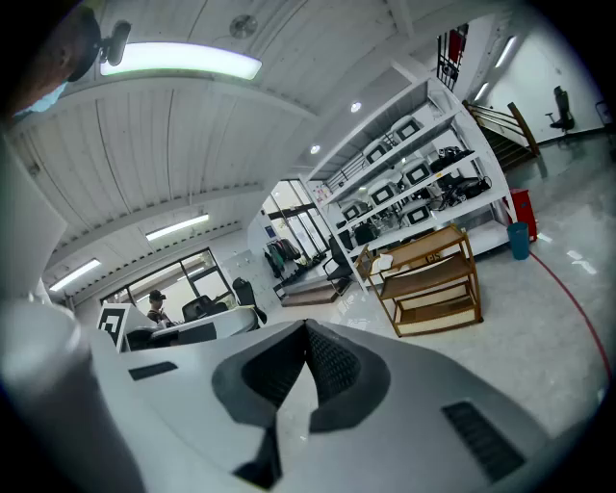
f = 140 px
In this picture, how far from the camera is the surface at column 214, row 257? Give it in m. 3.92
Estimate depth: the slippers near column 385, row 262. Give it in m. 0.90
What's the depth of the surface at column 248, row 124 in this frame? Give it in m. 1.56
